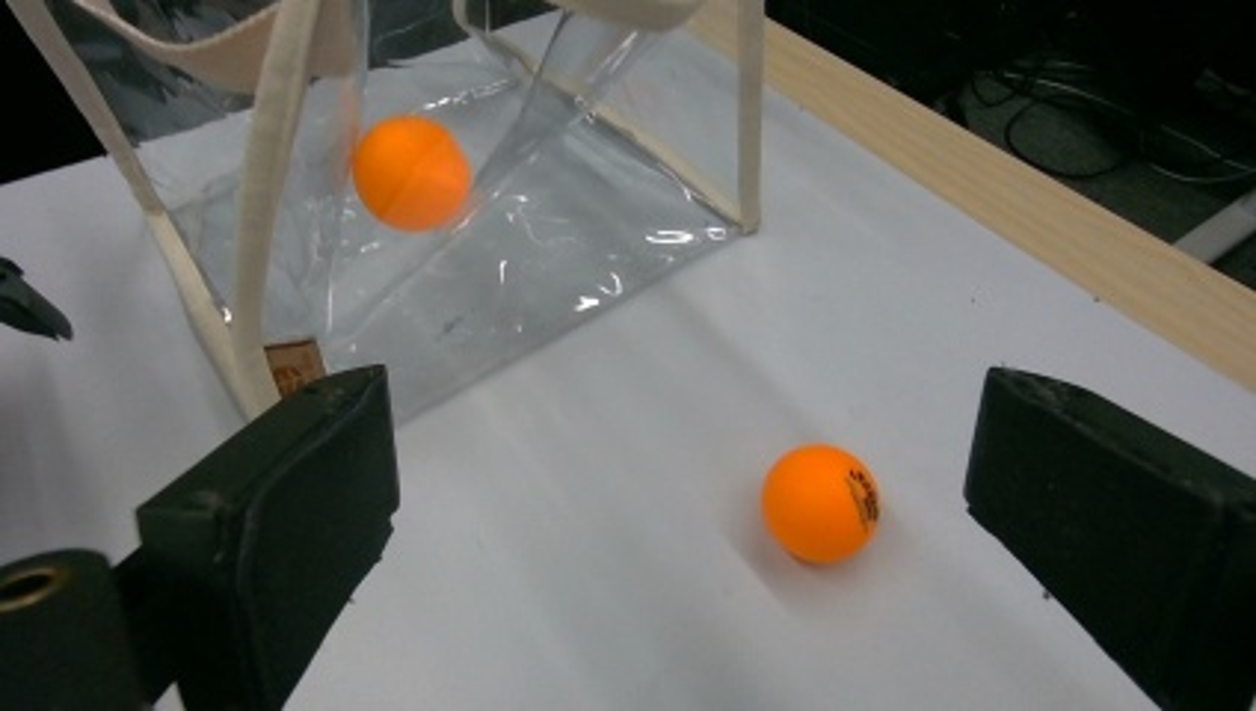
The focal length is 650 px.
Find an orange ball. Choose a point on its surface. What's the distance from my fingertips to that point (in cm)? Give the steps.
Where the fingertips would meet: at (678, 392), depth ≈ 11.2 cm
Orange ball: at (413, 170), depth ≈ 21.4 cm
Ahead = object depth - fingertip depth = 21.4 - 11.2 = 10.2 cm
Right of the fingertips ≈ -8.0 cm
Down from the fingertips ≈ -6.8 cm
Distance = √(ahead² + right² + down²) = √(10.2² + (-8.0)² + (-6.8)²) = 14.6 cm
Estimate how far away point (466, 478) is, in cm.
25.2
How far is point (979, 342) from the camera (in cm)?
29.2
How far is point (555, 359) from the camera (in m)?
0.288
